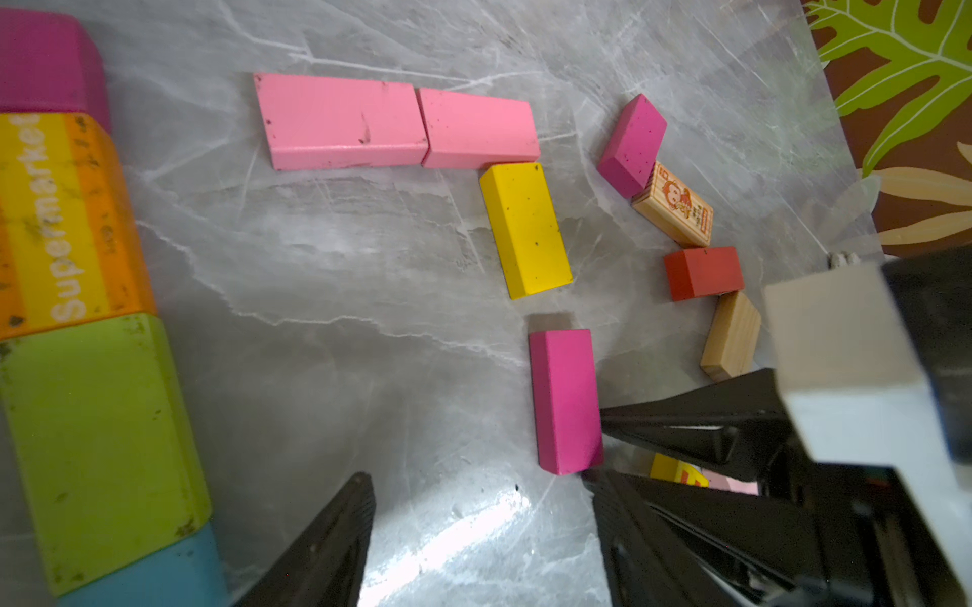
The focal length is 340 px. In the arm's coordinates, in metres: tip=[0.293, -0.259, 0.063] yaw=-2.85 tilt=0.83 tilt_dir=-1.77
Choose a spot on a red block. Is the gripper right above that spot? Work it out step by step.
Red block: pixel (703, 270)
Spot straight below the gripper: (428, 459)
Error right in the image ≈ 0.177 m
Error up in the image ≈ 0.095 m
Image right, in the arm's axes = (cos(yaw), sin(yaw)) = (cos(-2.85), sin(-2.85)) = (-0.958, -0.287)
Image up, in the arm's axes = (-sin(yaw), cos(yaw)) = (0.287, -0.958)
Move = error right * image right + error up * image up = 0.177 * (-0.958, -0.287) + 0.095 * (0.287, -0.958) = (-0.142, -0.142) m
New position = tip + move = (0.293, -0.259) + (-0.142, -0.142) = (0.151, -0.401) m
Length of the move = sqrt((-0.142)^2 + (-0.142)^2) = 0.201 m
Lined up (within 0.02 m)? 0.201 >= 0.02, so no
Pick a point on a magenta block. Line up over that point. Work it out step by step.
Magenta block: pixel (562, 350)
Spot straight below the gripper: (428, 459)
Error right in the image ≈ 0.060 m
Error up in the image ≈ 0.043 m
Image right, in the arm's axes = (cos(yaw), sin(yaw)) = (cos(-2.85), sin(-2.85)) = (-0.958, -0.287)
Image up, in the arm's axes = (-sin(yaw), cos(yaw)) = (0.287, -0.958)
Move = error right * image right + error up * image up = 0.060 * (-0.958, -0.287) + 0.043 * (0.287, -0.958) = (-0.045, -0.058) m
New position = tip + move = (0.293, -0.259) + (-0.045, -0.058) = (0.248, -0.317) m
Length of the move = sqrt((-0.045)^2 + (-0.058)^2) = 0.073 m
Lined up before moving (within 0.02 m)? 0.073 >= 0.02, so no
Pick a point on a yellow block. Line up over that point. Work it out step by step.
Yellow block: pixel (534, 262)
Spot straight below the gripper: (428, 459)
Error right in the image ≈ 0.045 m
Error up in the image ≈ 0.080 m
Image right, in the arm's axes = (cos(yaw), sin(yaw)) = (cos(-2.85), sin(-2.85)) = (-0.958, -0.287)
Image up, in the arm's axes = (-sin(yaw), cos(yaw)) = (0.287, -0.958)
Move = error right * image right + error up * image up = 0.045 * (-0.958, -0.287) + 0.080 * (0.287, -0.958) = (-0.020, -0.090) m
New position = tip + move = (0.293, -0.259) + (-0.020, -0.090) = (0.273, -0.349) m
Length of the move = sqrt((-0.020)^2 + (-0.090)^2) = 0.092 m
Lined up before moving (within 0.02 m)? 0.092 >= 0.02, so no
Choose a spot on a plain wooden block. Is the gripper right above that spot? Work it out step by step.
Plain wooden block: pixel (734, 334)
Spot straight below the gripper: (428, 459)
Error right in the image ≈ 0.204 m
Error up in the image ≈ 0.058 m
Image right, in the arm's axes = (cos(yaw), sin(yaw)) = (cos(-2.85), sin(-2.85)) = (-0.958, -0.287)
Image up, in the arm's axes = (-sin(yaw), cos(yaw)) = (0.287, -0.958)
Move = error right * image right + error up * image up = 0.204 * (-0.958, -0.287) + 0.058 * (0.287, -0.958) = (-0.179, -0.114) m
New position = tip + move = (0.293, -0.259) + (-0.179, -0.114) = (0.114, -0.373) m
Length of the move = sqrt((-0.179)^2 + (-0.114)^2) = 0.212 m
Lined up (within 0.02 m)? 0.212 >= 0.02, so no
